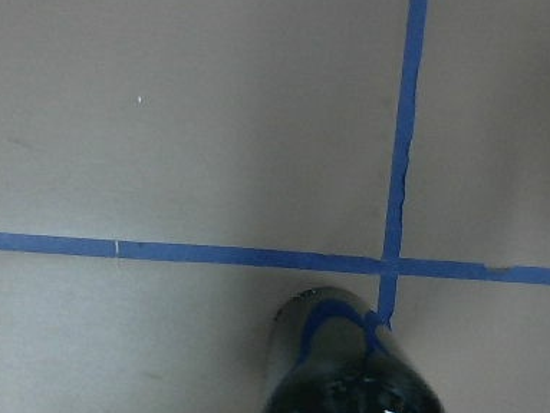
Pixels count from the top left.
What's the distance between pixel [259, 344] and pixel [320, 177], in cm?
Best guess: 10.3 centimeters.

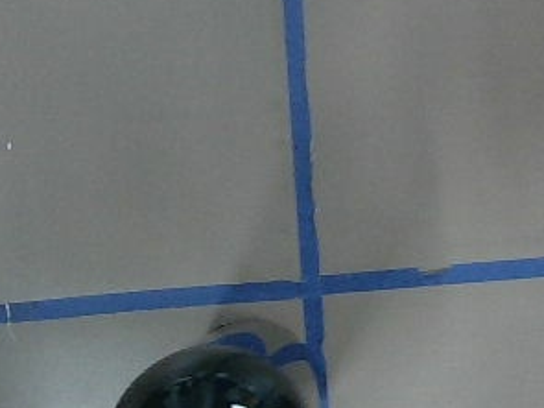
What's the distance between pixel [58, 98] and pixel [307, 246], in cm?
Best guess: 14.5 centimeters.

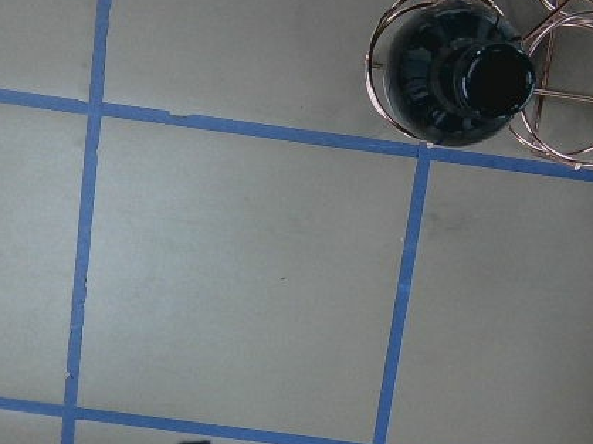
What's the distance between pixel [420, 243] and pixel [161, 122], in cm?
Best guess: 21.3 centimeters.

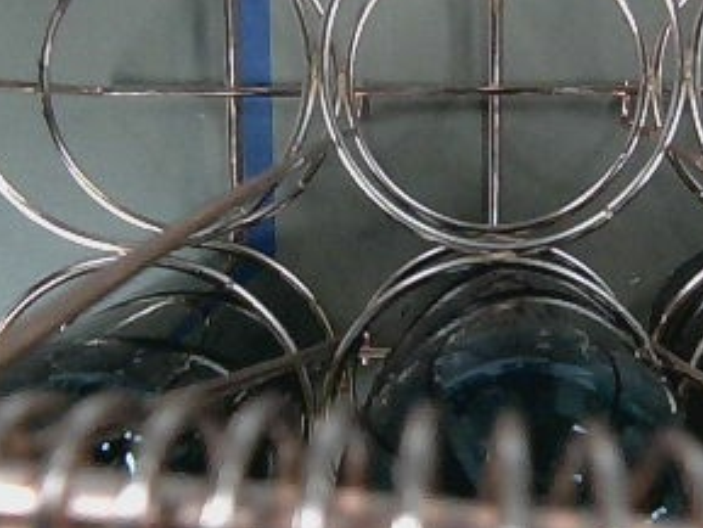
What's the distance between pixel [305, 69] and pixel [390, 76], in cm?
Best guess: 2.9 centimeters.

